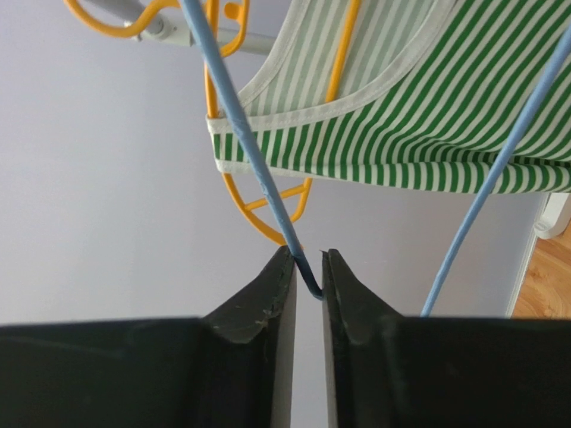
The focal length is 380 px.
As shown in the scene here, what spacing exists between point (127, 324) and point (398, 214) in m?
0.620

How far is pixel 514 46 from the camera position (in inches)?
9.30

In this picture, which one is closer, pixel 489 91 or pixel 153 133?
pixel 489 91

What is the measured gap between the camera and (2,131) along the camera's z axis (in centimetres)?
56.8

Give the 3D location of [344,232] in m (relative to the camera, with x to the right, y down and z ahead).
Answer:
(0.097, 0.030, 0.628)

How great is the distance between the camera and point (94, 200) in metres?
0.601

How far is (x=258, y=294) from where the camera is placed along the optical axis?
9.8 cm

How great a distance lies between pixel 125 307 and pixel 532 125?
62.6 cm

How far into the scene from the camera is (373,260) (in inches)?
25.31

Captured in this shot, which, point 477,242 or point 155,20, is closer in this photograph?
point 155,20

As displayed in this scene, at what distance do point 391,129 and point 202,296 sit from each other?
471 millimetres

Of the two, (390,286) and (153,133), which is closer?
(153,133)

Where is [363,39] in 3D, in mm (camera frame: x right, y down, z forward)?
(53, -119, 256)

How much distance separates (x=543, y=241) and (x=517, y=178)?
0.343m

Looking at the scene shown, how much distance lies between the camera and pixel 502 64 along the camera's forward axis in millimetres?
244

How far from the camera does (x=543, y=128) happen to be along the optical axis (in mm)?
256

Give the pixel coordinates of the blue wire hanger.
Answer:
(241, 125)

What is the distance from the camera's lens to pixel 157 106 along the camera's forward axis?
1.861 feet
